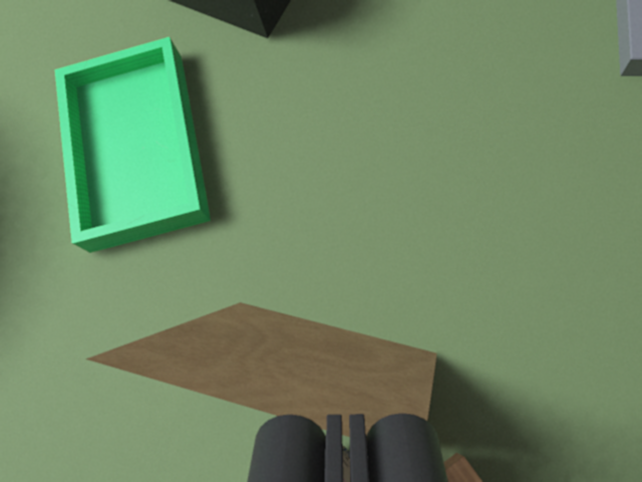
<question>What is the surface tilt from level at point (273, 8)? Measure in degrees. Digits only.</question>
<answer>90</answer>
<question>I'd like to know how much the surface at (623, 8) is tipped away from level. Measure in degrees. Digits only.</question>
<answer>89</answer>
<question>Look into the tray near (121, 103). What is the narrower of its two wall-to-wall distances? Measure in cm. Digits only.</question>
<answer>4.1</answer>
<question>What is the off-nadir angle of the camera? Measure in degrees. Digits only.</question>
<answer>19</answer>
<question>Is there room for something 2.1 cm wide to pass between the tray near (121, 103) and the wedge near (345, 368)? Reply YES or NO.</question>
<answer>YES</answer>
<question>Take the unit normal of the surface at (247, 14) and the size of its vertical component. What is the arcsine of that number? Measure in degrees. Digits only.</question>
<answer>0</answer>
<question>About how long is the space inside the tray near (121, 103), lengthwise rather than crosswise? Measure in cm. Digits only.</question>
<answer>6.8</answer>
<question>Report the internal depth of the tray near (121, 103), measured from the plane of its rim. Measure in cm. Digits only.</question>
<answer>0.9</answer>
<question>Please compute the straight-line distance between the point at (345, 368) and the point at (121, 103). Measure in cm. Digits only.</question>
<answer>15.0</answer>
